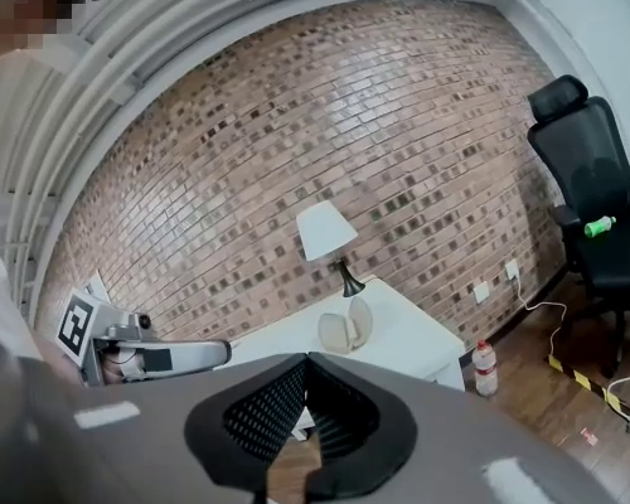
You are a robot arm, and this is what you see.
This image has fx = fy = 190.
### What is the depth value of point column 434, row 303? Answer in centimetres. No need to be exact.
83

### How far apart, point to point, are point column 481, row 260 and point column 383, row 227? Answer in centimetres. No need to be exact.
57

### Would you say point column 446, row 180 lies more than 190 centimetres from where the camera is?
No.

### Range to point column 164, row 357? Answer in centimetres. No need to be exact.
12

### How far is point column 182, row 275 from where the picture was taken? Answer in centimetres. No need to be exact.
91

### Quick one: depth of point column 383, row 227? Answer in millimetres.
827

